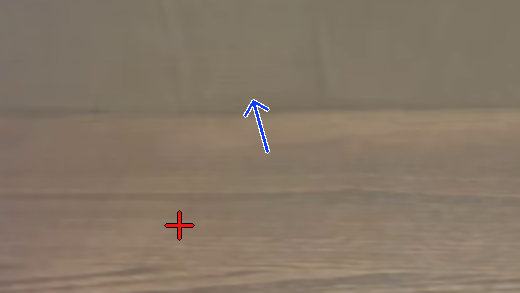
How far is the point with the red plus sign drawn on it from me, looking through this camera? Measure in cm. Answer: 50.3 centimeters
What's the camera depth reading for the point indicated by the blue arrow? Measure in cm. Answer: 68.0 centimeters
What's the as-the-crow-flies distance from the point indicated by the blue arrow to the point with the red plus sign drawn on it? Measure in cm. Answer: 21.2 centimeters
